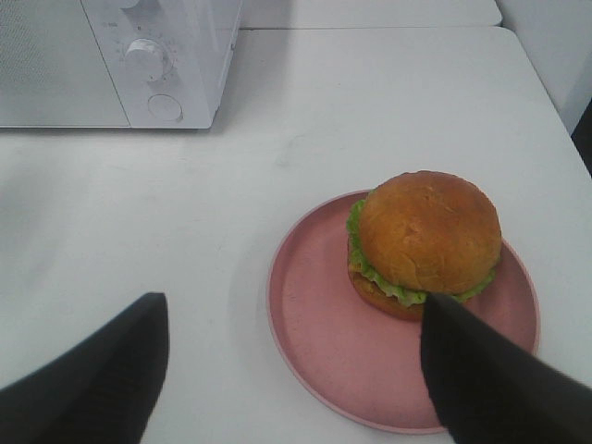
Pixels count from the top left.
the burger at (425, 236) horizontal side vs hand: right
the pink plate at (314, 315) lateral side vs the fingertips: right
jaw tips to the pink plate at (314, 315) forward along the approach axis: 22.0 centimetres
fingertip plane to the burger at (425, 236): 17.4 centimetres
